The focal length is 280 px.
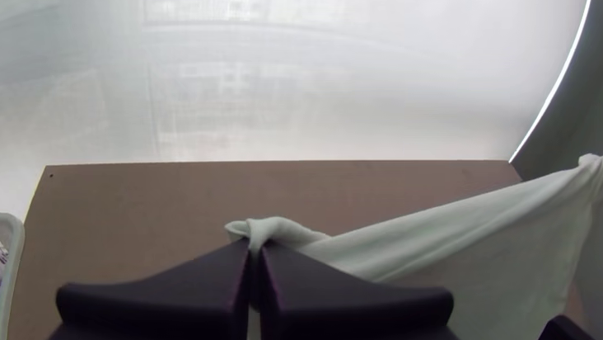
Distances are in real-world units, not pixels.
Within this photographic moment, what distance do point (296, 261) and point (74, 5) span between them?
0.482 metres

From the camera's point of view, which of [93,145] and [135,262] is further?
[93,145]

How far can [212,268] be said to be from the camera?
64mm

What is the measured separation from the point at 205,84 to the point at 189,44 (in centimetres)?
7.5

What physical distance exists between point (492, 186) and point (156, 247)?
0.734m

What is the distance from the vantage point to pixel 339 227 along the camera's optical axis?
419 millimetres

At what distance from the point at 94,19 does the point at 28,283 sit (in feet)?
1.324

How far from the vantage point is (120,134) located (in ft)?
1.448

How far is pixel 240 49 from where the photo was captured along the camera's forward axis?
42.4 centimetres

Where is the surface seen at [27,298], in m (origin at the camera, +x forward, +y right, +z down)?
(0.204, -0.338, 0.169)

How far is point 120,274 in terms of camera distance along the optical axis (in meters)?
0.282

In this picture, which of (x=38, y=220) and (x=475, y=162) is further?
(x=475, y=162)

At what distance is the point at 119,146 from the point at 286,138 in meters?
0.326

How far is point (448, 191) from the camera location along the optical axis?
54.4cm

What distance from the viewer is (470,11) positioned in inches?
18.40

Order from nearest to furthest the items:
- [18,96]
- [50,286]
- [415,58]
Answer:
[50,286] → [18,96] → [415,58]

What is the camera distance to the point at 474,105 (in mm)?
639

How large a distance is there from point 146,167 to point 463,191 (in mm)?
629

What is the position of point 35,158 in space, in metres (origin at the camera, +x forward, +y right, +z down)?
(0.373, -0.515, -0.023)

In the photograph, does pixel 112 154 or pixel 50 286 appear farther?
pixel 112 154

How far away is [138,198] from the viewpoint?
1.204ft

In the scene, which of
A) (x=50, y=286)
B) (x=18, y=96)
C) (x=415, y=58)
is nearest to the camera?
(x=50, y=286)

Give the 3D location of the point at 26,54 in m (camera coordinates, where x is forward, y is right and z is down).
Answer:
(0.278, -0.452, -0.205)
